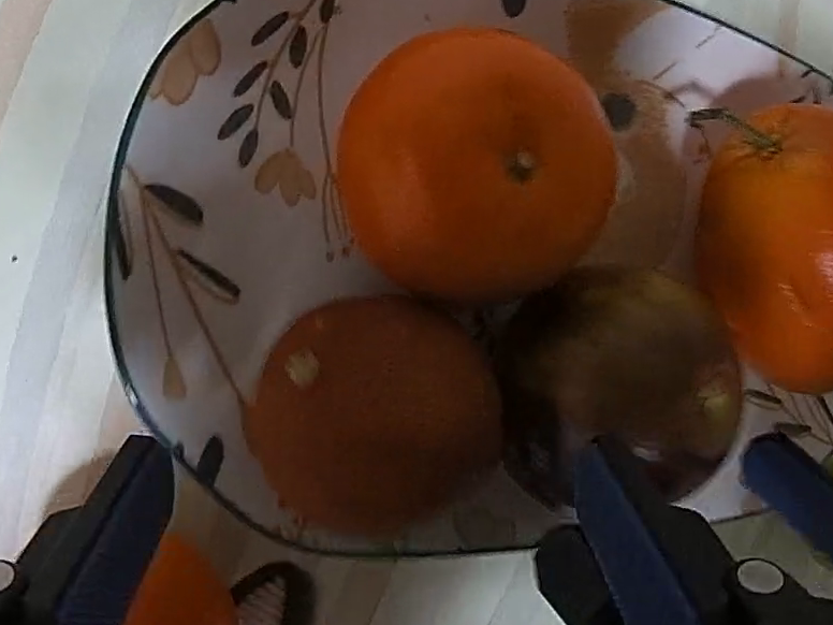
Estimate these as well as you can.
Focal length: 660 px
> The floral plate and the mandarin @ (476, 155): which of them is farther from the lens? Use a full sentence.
Comparing the floral plate with the mandarin @ (476, 155), the object at greater depth is the floral plate.
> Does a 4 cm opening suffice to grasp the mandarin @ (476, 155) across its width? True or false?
false
